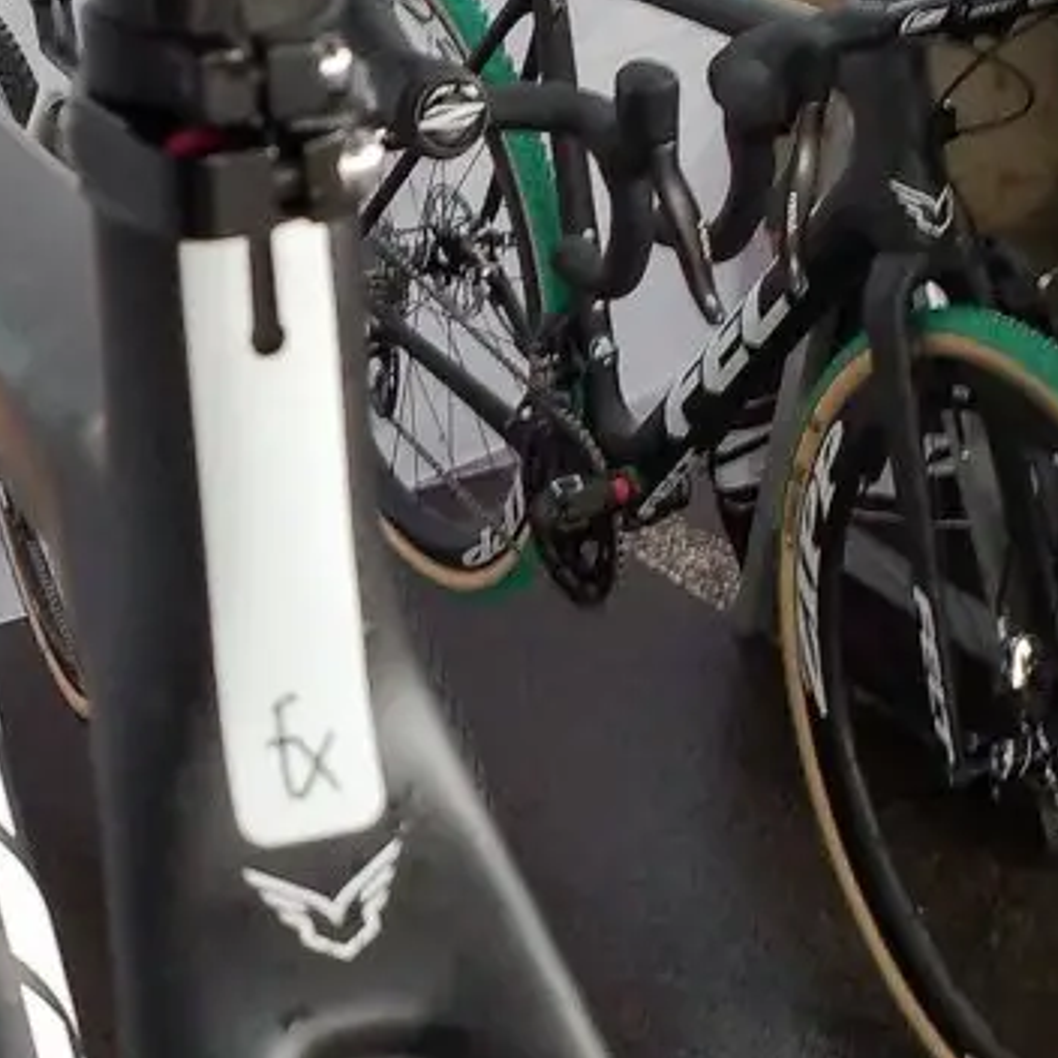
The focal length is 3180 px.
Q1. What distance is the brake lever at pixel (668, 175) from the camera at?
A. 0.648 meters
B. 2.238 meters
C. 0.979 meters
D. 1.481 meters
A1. B.

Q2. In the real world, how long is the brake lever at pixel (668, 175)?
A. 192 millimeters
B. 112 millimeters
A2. A.

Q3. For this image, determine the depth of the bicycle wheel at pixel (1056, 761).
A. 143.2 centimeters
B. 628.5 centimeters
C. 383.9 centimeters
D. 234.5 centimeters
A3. D.

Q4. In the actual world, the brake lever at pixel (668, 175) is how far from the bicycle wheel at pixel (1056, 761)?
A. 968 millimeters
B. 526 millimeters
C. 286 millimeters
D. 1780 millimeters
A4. B.

